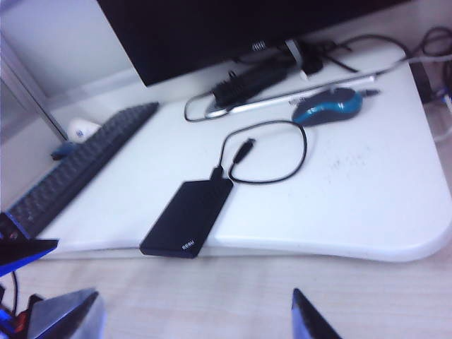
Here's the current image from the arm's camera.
From the camera's perspective, if the gripper moves sideways to knock the blue-and-black mouse @ x=335, y=104 aside, is the gripper side closest to the blue-and-black mouse @ x=335, y=104 its right or left? Format: JSON
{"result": "right"}
Suppose a detector swapped the horizontal pixel positions of the blue-and-black mouse @ x=335, y=104 and the portable hard drive @ x=181, y=229, with x growing rightward. Would the x-value it gives the portable hard drive @ x=181, y=229 be too small or too large? Format: JSON
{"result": "too large"}
